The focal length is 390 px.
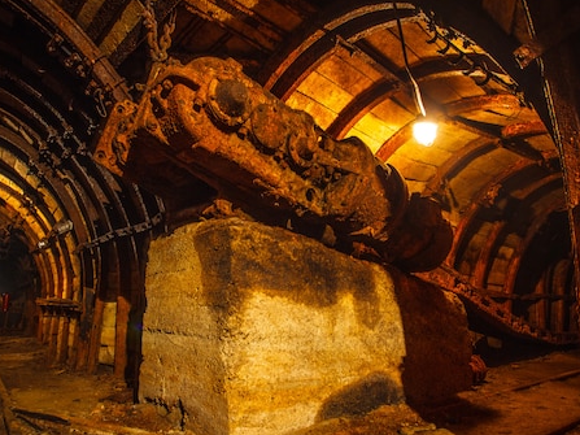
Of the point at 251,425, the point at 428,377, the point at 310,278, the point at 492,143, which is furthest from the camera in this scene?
the point at 492,143

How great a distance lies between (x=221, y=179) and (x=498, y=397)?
184 inches

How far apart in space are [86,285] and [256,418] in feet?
21.9

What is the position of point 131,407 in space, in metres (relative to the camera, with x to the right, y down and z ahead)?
(-1.69, 2.02, 4.00)

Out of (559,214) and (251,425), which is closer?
(251,425)

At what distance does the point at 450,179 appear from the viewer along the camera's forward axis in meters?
8.10

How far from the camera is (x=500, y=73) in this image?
4421mm

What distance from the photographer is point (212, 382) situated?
10.3 ft

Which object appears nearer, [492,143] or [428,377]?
[428,377]

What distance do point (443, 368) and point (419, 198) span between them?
86.4 inches

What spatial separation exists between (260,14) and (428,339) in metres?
4.28

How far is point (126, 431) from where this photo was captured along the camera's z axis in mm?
3386

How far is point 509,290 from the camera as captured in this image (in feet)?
31.6

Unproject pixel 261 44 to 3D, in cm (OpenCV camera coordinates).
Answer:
(-35, -208, 474)

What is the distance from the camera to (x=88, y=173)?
6842 mm

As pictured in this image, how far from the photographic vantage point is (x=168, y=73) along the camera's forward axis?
2878mm

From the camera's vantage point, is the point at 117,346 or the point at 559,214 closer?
the point at 117,346

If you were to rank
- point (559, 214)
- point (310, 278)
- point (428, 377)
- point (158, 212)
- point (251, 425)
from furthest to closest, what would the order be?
point (559, 214), point (158, 212), point (428, 377), point (310, 278), point (251, 425)

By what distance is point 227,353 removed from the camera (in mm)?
3039

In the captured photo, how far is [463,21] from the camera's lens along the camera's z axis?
10.3ft

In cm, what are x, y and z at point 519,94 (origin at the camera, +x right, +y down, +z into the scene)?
(208, -111, 358)

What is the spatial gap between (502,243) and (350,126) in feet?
20.4

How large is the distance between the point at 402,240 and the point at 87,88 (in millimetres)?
4166
